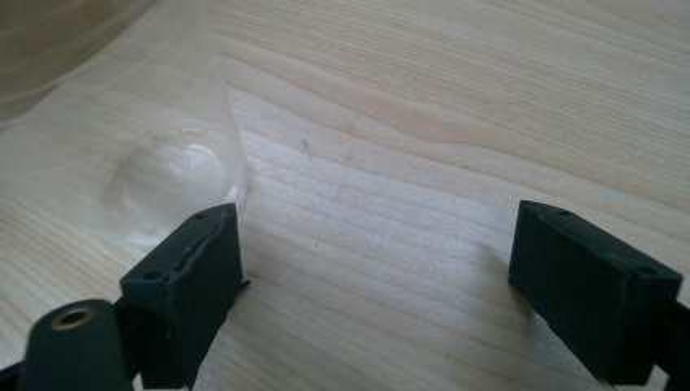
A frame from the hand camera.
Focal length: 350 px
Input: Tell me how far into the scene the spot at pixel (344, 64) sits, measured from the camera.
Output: The camera depth at the spot at pixel (344, 64) is 14.7 cm.
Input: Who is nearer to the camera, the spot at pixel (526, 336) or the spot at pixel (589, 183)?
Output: Of the spot at pixel (526, 336) and the spot at pixel (589, 183), the camera is closer to the spot at pixel (526, 336).
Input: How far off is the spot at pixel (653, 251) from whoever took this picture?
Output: From where the picture was taken, the spot at pixel (653, 251) is about 10.8 cm away.
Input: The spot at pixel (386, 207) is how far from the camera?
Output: The image puts the spot at pixel (386, 207) at a depth of 11.5 cm.
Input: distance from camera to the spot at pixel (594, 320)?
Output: The spot at pixel (594, 320) appears at a camera distance of 6.5 cm.
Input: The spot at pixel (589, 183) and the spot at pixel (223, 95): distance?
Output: A string stretched from the spot at pixel (589, 183) to the spot at pixel (223, 95) would measure 13.7 cm.
